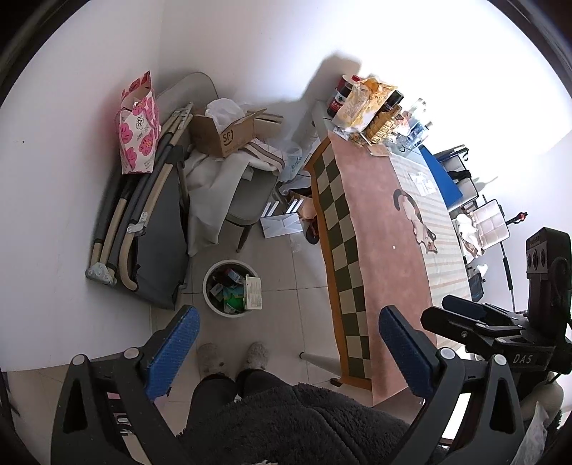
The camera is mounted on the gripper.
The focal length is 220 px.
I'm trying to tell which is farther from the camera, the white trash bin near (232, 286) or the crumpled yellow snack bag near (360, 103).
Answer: The white trash bin is more distant.
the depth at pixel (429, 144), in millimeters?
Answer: It's roughly 1131 mm from the lens.
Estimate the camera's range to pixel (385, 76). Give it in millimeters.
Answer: Somewhere near 699 mm.
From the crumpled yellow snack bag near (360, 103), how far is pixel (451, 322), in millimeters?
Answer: 786 mm
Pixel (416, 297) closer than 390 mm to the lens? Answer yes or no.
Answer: No.
